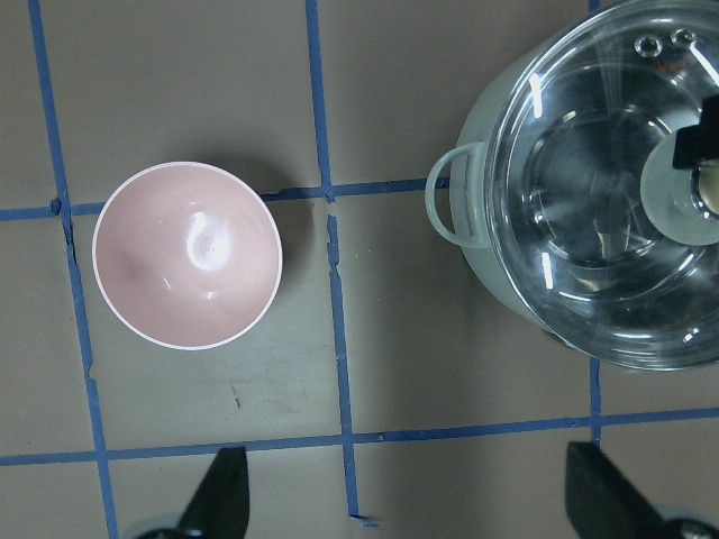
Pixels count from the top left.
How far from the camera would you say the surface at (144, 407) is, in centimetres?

49.3 centimetres

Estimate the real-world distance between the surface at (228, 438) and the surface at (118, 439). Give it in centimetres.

10.5 centimetres

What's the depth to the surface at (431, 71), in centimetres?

44.9 centimetres

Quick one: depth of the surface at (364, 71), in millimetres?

449 millimetres

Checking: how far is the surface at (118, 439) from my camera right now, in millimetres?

498 millimetres

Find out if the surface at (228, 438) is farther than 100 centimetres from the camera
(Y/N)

N

